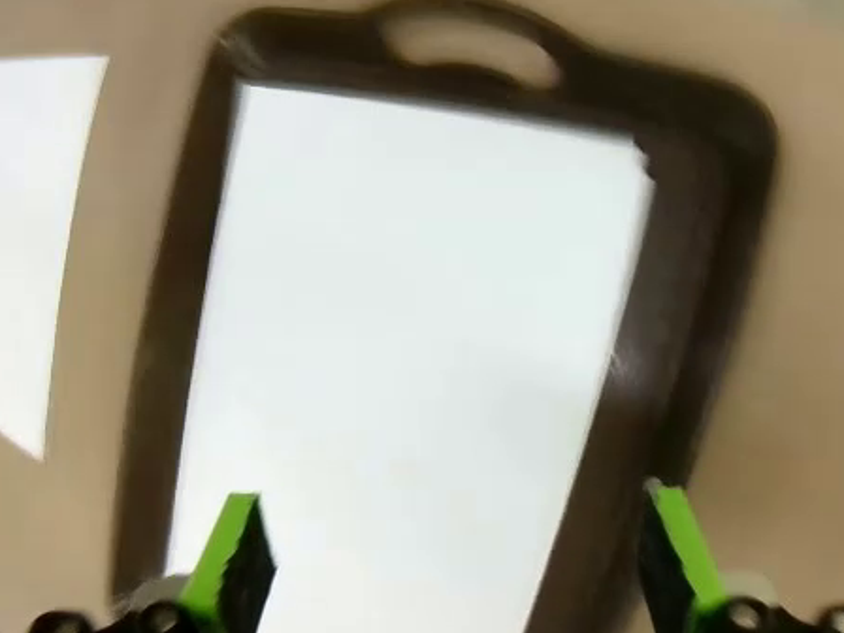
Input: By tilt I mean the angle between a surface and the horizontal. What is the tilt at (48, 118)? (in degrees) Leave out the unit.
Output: 0
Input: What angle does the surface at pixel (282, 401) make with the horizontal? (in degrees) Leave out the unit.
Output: 0
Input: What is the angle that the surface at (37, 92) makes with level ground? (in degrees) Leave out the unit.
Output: 0
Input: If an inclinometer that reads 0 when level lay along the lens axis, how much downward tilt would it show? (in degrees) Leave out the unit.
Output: 66
